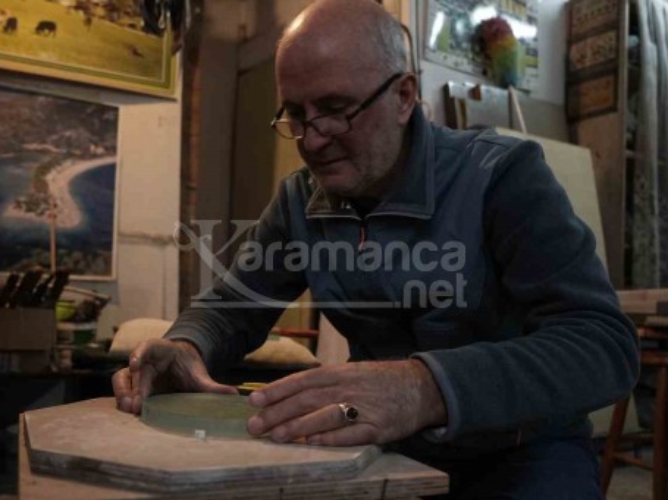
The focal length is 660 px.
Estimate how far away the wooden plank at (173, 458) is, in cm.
71.2
